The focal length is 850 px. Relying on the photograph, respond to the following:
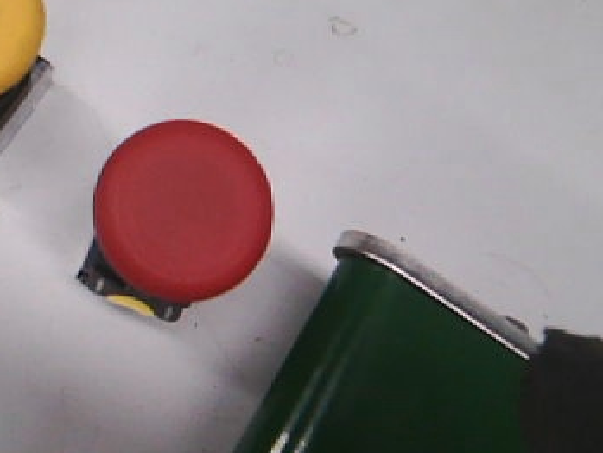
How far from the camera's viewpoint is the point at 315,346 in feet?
0.62

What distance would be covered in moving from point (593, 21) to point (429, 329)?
0.531ft

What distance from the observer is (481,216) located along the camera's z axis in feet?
0.92

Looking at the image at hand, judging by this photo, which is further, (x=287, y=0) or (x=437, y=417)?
(x=287, y=0)

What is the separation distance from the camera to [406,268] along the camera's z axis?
19.2 centimetres

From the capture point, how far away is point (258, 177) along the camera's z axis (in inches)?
7.13

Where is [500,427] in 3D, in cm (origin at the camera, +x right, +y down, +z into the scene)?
(4.4, 4.5, 19.5)

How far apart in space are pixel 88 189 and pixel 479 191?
0.411 ft

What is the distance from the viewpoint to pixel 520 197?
0.28 meters

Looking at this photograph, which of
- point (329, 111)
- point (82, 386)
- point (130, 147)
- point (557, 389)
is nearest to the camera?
point (557, 389)

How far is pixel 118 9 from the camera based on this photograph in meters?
0.25

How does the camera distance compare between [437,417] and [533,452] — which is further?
[437,417]

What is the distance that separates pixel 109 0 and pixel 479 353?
14.9cm

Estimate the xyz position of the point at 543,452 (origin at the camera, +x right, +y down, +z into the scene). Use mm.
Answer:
(29, 27, 108)

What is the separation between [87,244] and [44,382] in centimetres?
4.0

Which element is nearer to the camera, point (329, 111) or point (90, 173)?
point (90, 173)

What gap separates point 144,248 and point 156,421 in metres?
0.09

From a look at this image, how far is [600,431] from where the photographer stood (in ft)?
0.31

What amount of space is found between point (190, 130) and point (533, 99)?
0.15m

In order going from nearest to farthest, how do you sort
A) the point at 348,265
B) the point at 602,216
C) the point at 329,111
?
the point at 348,265
the point at 329,111
the point at 602,216

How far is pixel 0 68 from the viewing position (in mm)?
169

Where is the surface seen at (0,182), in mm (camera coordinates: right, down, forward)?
(-85, -12, 236)

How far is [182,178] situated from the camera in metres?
0.18
